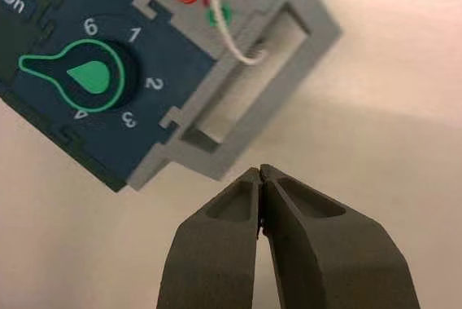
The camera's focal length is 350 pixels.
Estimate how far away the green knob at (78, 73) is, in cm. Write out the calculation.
Physical size ≈ 4.0 cm
Edges: (71, 43), (89, 112)
Size in the image = √((89 - 71)² + (112 - 43)²) = 71 px
Distance from the camera = focal length × physical size / size in the image = 350 × 4.0 / 71 = 19.7 cm
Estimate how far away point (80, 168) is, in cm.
32.7
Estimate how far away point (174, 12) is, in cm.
20.5
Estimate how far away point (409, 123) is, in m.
0.284
